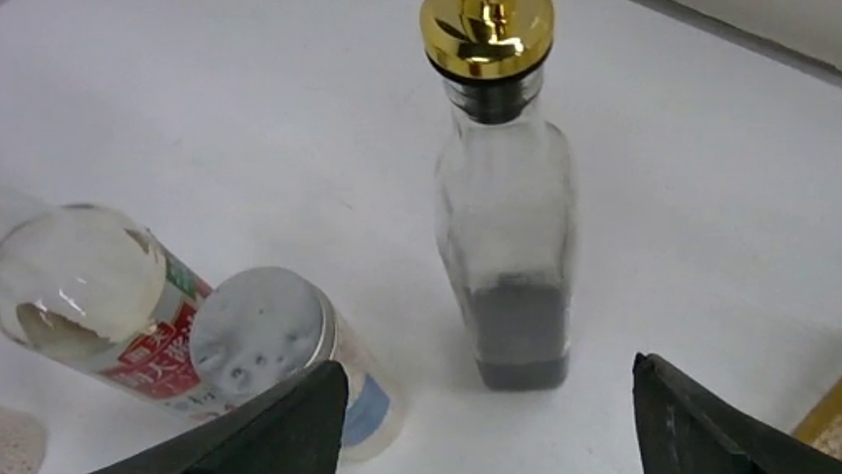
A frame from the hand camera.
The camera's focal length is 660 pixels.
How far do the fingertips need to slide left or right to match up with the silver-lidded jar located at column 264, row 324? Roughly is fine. 9 centimeters left
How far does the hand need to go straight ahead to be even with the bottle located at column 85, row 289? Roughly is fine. ~8 centimeters
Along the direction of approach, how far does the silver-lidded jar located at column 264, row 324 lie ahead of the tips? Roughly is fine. ~7 centimeters
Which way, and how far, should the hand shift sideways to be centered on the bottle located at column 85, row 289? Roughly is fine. 16 centimeters left
